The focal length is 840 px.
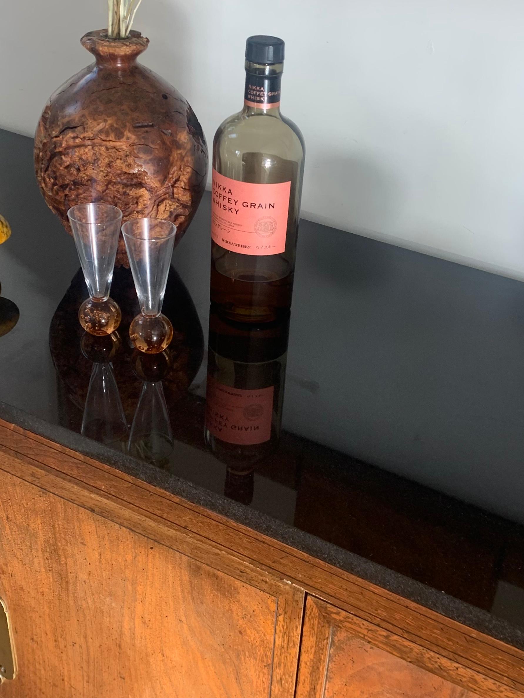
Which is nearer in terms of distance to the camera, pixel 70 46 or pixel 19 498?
pixel 19 498

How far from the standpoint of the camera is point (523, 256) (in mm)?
1059

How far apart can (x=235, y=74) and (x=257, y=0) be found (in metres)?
0.10

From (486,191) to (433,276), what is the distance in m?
0.12

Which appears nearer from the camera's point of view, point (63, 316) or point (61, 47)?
point (63, 316)

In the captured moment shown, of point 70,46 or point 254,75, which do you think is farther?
point 70,46

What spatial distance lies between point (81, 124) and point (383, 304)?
0.40m

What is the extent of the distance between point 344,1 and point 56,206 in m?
0.43

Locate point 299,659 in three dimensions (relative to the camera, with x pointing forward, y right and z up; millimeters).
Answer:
(743, 34, -277)

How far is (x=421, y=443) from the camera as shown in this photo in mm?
774

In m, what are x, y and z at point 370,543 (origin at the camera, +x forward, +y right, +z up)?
(0.66, 0.09, -0.15)

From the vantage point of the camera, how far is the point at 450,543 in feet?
2.18

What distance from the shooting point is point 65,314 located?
3.07 feet

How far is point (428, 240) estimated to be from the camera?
111cm

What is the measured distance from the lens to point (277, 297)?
3.13 ft

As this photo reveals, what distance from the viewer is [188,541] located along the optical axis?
751 mm

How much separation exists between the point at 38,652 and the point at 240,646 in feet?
0.99

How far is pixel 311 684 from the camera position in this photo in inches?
29.4

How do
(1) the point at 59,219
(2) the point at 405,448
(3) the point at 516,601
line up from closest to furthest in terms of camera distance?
(3) the point at 516,601, (2) the point at 405,448, (1) the point at 59,219

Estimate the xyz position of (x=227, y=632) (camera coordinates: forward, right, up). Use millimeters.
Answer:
(778, -32, -264)

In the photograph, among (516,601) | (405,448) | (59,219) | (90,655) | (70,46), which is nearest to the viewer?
(516,601)

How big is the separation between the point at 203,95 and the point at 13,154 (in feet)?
1.04

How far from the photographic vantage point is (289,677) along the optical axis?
0.76 m
